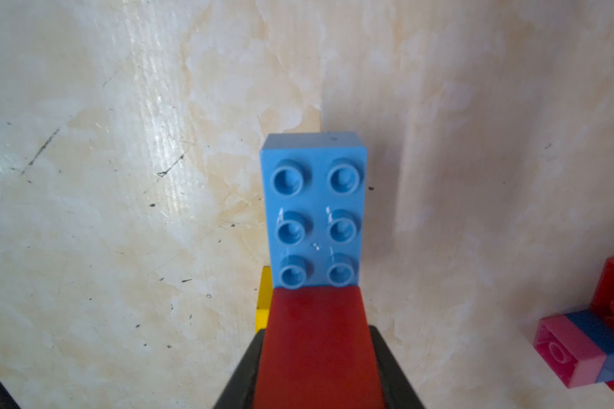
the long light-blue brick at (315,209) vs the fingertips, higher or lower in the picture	higher
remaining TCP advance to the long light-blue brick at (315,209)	0.8 centimeters
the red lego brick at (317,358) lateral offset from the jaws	0.1 centimeters left
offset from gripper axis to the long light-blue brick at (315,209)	0.2 centimeters left / 4.8 centimeters up
